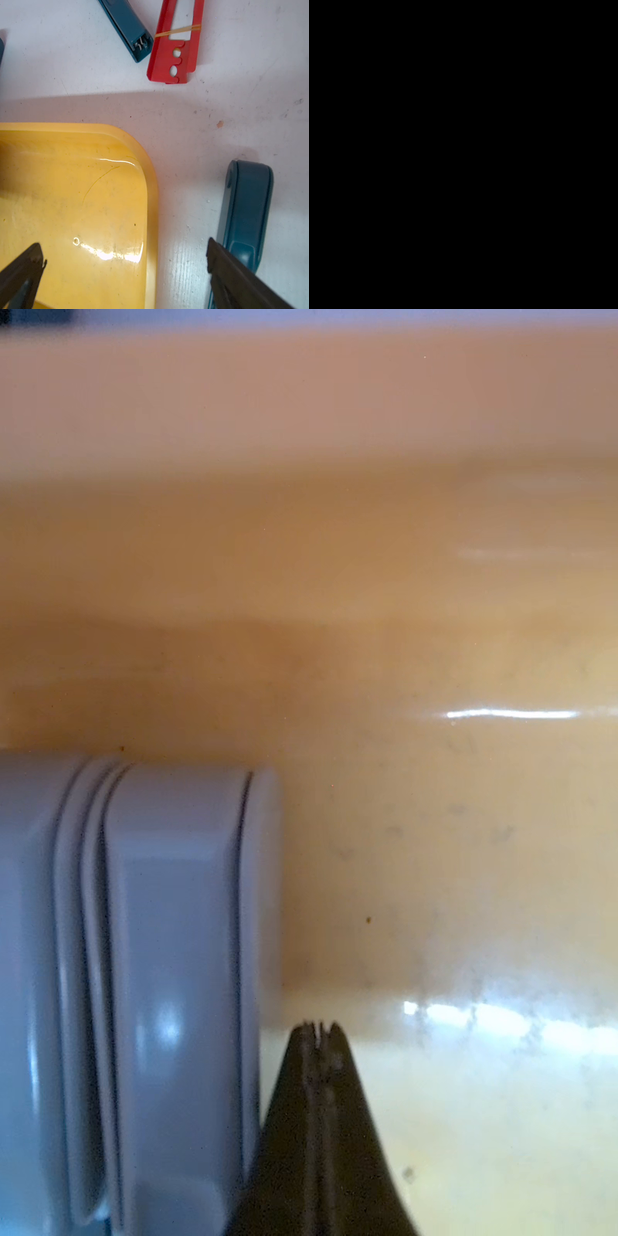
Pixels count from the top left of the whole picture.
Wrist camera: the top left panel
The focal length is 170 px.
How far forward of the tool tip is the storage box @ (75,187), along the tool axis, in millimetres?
Approximately 121mm.
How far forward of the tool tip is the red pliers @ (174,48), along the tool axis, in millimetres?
Approximately 156mm.
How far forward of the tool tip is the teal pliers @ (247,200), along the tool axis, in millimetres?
Approximately 44mm.
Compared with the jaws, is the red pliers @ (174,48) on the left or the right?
Right.
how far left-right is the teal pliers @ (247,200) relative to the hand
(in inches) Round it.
My estimate is 4in to the right.
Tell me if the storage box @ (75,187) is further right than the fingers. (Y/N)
N.
